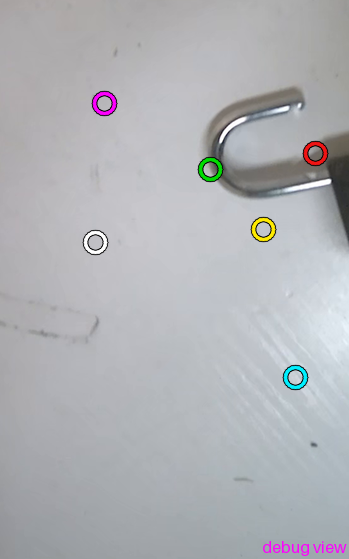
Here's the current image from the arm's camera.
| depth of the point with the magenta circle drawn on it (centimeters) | 12.4 |
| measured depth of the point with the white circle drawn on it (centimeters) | 14.7 |
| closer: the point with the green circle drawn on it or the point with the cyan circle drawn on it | point with the green circle drawn on it |
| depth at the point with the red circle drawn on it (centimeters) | 11.4 |
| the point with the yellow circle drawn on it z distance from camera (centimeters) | 12.9 |
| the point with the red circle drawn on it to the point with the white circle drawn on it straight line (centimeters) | 7.3 |
